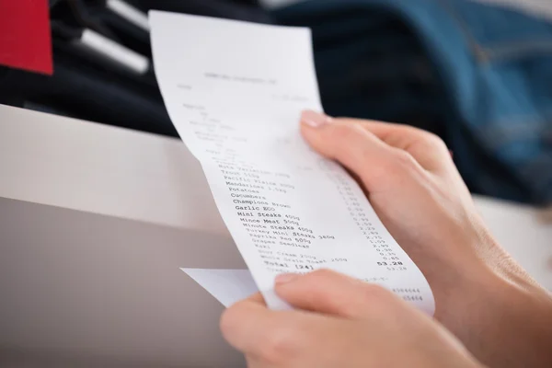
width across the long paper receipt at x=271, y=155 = 6 cm.
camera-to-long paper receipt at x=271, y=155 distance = 38 cm.
